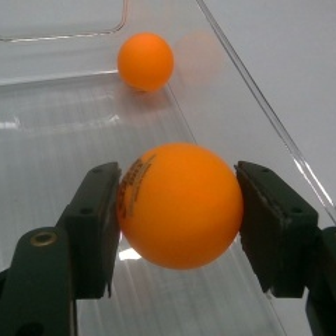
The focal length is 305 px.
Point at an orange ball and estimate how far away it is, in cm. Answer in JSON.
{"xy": [178, 206], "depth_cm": 7.1}
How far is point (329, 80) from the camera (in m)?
0.280
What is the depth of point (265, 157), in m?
0.224
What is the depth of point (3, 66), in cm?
22.6
